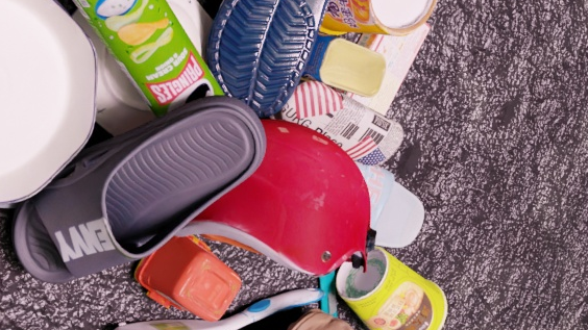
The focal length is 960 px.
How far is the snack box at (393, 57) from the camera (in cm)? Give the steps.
Edges: (385, 35), (385, 114)
Actual size: about 9.6 cm
Size in pixels = 114 - 35 = 79 px
Depth = focal length * actual size / size in pixels = 960 * 9.6 / 79 = 116.7 cm
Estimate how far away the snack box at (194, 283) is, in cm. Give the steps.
Edges: (155, 250), (223, 315)
Actual size: about 10.1 cm
Size in pixels = sqrt((223 - 155)^2 + (315 - 250)^2) = 94 px
Depth = focal length * actual size / size in pixels = 960 * 10.1 / 94 = 103.1 cm
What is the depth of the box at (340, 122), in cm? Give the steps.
Edges: (291, 95), (396, 151)
Actual size: about 13.2 cm
Size in pixels = sqrt((396 - 291)^2 + (151 - 95)^2) = 119 px
Depth = focal length * actual size / size in pixels = 960 * 13.2 / 119 = 106.5 cm
